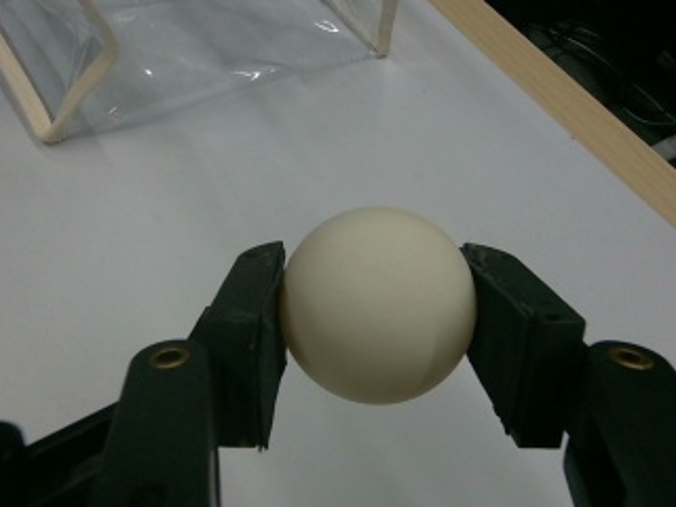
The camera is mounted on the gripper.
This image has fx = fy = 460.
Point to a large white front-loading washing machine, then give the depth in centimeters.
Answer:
I can't find the large white front-loading washing machine in this picture.
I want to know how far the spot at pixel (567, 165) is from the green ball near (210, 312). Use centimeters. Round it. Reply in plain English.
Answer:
I don't see a green ball.
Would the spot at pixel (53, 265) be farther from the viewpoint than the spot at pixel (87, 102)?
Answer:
No.
